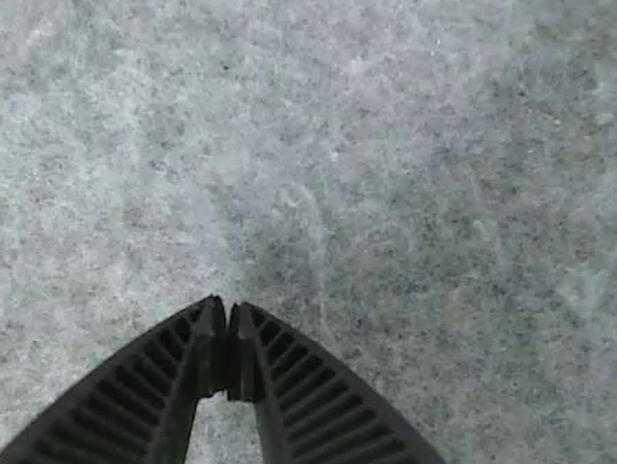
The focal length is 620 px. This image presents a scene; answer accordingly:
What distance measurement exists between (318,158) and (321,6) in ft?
0.12

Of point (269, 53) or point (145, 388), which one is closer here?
point (145, 388)

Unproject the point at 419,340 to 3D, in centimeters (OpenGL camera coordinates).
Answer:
(2.4, -2.3, -13.8)

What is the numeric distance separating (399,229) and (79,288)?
7.4 centimetres

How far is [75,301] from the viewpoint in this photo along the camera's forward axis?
14.1 cm

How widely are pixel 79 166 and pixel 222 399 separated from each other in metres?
0.06

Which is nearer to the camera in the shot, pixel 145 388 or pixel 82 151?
pixel 145 388

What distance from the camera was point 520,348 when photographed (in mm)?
137

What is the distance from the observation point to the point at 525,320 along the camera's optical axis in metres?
0.14

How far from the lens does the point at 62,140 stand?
0.14 m

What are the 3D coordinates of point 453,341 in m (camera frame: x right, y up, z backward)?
(0.031, -0.024, -0.138)

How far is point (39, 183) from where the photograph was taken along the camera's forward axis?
0.14 m

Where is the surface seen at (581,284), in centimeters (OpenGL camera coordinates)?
(5.9, -1.1, -13.9)

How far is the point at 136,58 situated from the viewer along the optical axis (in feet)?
0.48

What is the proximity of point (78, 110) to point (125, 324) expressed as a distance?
5.2cm

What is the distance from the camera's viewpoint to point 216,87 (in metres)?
0.14

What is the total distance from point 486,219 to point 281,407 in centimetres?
6.6

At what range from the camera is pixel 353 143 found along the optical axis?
14.3 cm

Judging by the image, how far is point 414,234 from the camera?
140 millimetres
